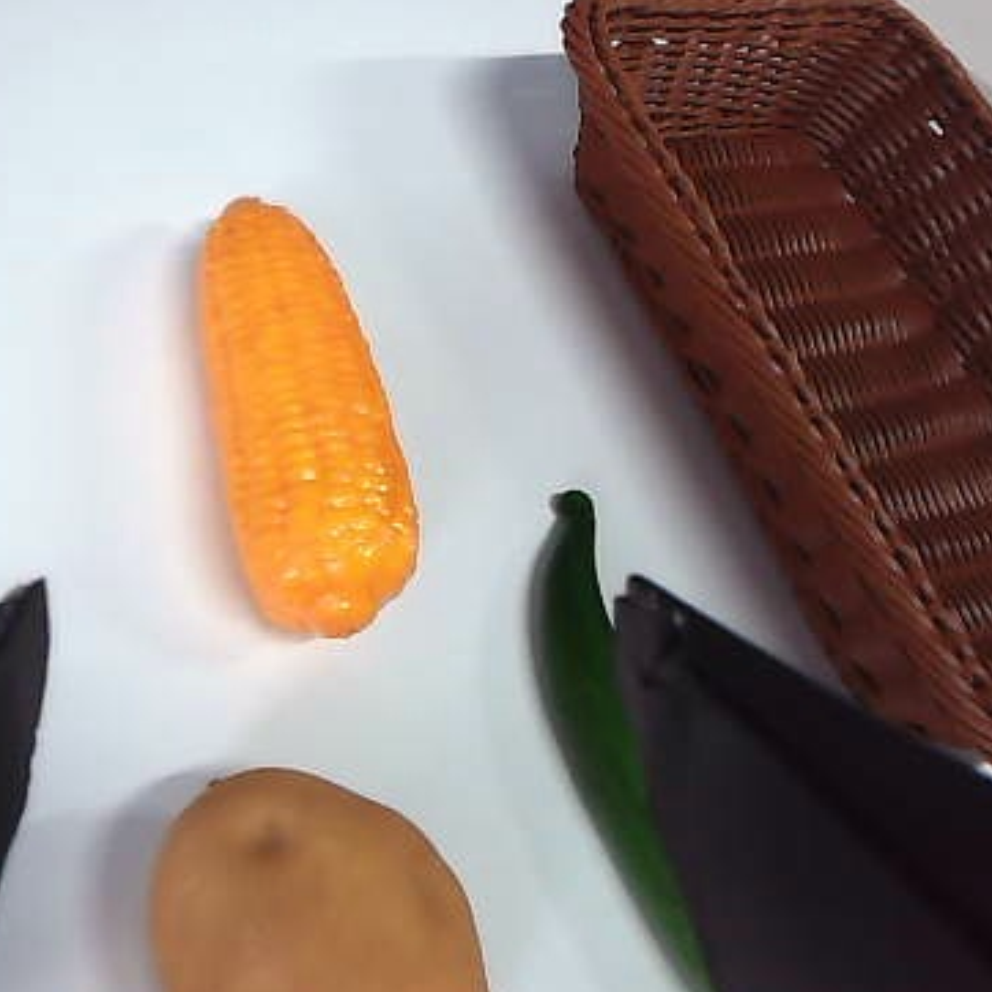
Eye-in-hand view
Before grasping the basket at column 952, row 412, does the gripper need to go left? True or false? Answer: False.
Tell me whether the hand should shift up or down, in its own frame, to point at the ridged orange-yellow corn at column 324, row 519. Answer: down
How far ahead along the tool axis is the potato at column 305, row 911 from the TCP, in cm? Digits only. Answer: 8.2
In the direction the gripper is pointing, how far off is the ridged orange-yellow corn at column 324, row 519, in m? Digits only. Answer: 0.157
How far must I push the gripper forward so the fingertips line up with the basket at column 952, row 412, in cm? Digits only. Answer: 29.6
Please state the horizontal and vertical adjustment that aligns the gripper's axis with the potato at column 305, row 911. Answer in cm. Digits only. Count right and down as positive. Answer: [-0.6, 11.7]
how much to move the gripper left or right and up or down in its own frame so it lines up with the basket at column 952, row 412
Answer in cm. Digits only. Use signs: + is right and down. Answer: [21.9, 9.7]
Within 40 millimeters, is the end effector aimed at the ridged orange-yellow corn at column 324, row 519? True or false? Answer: False.
